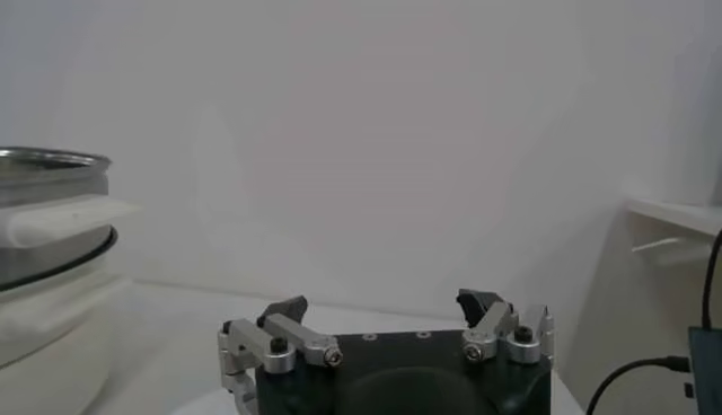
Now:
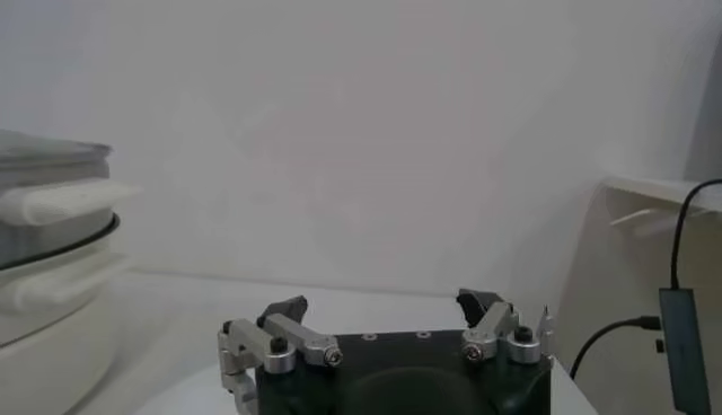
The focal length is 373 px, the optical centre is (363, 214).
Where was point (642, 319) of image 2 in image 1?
[669, 360]
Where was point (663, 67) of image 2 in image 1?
[693, 87]
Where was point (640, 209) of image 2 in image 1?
[666, 237]
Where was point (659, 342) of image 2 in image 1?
[688, 386]
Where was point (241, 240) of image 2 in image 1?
[246, 254]
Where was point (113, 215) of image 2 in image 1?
[111, 230]
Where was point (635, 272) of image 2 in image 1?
[659, 303]
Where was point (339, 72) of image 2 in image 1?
[350, 86]
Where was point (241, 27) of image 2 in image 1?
[253, 38]
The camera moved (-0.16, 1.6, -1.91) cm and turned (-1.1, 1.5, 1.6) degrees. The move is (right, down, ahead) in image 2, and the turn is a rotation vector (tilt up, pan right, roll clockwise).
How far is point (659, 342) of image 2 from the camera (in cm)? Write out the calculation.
Match in image 1: (688, 386)
Lens distortion: small
Without the rotation = (688, 386) rotated by (1.1, -1.5, -1.6) degrees = (673, 365)
Parallax in y = 365 - 342 = 23 px
Pixels from centre = 365 - 214 = 151 px
Depth = (focal length * move down - pixels from centre * move ahead) / parallax = (373 * 1.6 - 151 * (-1.91)) / 23 = (596.8 - (-288.41)) / 23 = 885.21 / 23 = 38.5 cm
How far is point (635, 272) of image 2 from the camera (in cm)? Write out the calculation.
Match in image 1: (659, 303)
Lens distortion: small
Without the rotation = (659, 303) rotated by (1.1, -1.5, -1.6) degrees = (644, 286)
Parallax in y = 286 - 272 = 14 px
Pixels from centre = 286 - 214 = 72 px
Depth = (focal length * move down - pixels from centre * move ahead) / parallax = (373 * 1.6 - 72 * (-1.91)) / 14 = (596.8 - (-137.52)) / 14 = 734.32 / 14 = 52.5 cm
